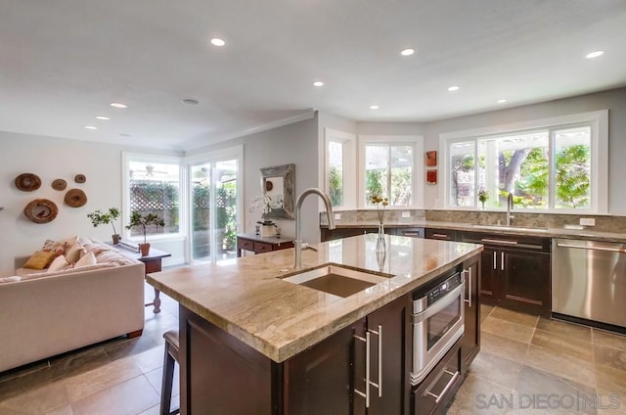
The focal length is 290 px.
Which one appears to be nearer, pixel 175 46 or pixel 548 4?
pixel 548 4

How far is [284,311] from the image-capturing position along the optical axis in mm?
1037

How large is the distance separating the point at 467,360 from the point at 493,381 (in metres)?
0.32

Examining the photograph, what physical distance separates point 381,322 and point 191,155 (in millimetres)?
6206

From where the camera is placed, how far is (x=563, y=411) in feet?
6.22

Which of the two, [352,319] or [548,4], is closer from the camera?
[352,319]

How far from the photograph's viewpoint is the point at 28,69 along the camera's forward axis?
8.52ft

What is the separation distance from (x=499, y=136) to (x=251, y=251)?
3.97 meters

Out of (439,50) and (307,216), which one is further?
(307,216)

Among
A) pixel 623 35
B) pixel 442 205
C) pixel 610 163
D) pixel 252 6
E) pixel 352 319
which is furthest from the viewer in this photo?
pixel 442 205

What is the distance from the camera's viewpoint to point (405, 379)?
1417 mm

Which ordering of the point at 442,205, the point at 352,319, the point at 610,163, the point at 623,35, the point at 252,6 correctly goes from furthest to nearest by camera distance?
the point at 442,205 > the point at 610,163 > the point at 623,35 > the point at 252,6 > the point at 352,319

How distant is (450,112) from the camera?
164 inches

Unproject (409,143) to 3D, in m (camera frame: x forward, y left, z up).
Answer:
(4.78, -1.60, 1.07)

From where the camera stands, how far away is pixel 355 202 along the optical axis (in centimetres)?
464

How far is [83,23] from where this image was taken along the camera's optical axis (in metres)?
1.97

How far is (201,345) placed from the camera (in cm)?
120

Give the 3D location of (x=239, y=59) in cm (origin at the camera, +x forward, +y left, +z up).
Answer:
(249, 64, 129)

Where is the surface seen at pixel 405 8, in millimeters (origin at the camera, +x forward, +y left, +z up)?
(1850, -595, 1281)

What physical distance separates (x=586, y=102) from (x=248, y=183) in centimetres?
474

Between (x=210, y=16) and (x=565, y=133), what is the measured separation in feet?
14.1

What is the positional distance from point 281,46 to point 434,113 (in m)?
2.81

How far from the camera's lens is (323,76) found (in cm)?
289
